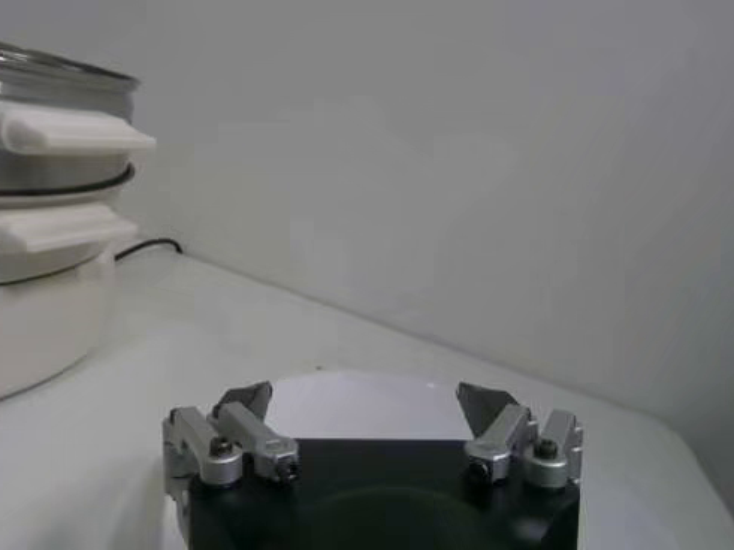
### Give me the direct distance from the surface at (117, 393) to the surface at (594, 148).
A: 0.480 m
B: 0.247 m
A

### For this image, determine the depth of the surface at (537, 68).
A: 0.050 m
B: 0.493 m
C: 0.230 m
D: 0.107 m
B

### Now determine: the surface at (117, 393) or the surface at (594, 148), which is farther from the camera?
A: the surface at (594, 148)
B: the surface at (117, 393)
A

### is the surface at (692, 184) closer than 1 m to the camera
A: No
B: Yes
B

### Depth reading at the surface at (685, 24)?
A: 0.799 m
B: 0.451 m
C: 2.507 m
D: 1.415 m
B

